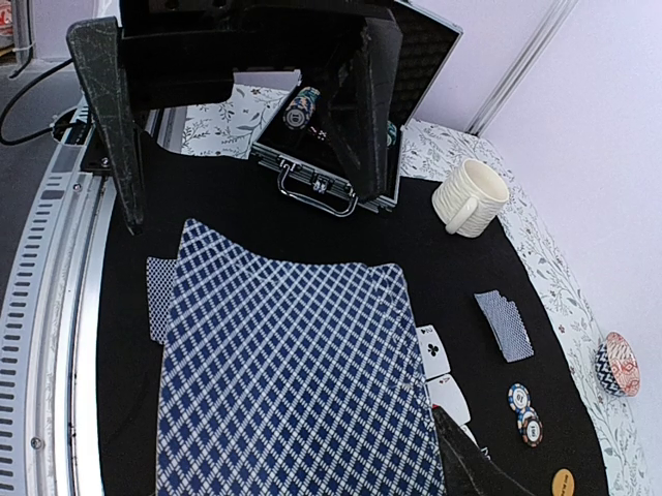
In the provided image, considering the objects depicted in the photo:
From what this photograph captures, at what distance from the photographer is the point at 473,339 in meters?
0.41

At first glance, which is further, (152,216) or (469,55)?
(469,55)

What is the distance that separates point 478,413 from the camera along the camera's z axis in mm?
344

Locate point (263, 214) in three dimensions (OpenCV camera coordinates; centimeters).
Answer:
(-8.1, -3.7, 40.4)

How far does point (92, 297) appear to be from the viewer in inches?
10.70

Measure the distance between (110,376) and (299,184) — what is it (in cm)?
31.3

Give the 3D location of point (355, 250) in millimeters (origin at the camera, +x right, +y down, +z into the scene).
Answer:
(27, 5, 422)

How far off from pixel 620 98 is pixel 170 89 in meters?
0.75

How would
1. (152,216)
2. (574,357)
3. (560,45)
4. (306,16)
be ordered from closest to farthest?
(306,16) → (152,216) → (574,357) → (560,45)

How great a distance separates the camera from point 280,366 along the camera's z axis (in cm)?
7.1

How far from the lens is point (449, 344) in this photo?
38.8 centimetres

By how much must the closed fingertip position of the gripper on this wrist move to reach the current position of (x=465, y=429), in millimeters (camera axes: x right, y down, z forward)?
(142, 145, 233)

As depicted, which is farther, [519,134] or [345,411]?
[519,134]

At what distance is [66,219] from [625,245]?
84.9 cm

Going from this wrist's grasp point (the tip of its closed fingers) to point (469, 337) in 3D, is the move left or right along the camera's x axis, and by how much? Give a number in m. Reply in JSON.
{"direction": "right", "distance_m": 0.168}

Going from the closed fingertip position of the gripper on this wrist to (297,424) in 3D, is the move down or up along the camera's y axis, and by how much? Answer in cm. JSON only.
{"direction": "up", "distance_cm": 1.8}

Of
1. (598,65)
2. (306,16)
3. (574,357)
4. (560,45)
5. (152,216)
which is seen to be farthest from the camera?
(560,45)

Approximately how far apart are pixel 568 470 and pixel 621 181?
509mm

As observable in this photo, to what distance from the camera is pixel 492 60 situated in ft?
2.22

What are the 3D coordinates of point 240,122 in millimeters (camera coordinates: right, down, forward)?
(-139, -186, 496)

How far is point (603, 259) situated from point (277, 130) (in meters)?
0.63

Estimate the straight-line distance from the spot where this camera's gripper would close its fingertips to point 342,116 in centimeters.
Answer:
13.9

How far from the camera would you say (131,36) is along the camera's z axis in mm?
105

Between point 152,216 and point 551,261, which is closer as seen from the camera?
point 152,216

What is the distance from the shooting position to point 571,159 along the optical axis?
602mm

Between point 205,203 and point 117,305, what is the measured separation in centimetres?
15.5

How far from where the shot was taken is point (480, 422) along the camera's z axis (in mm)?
338
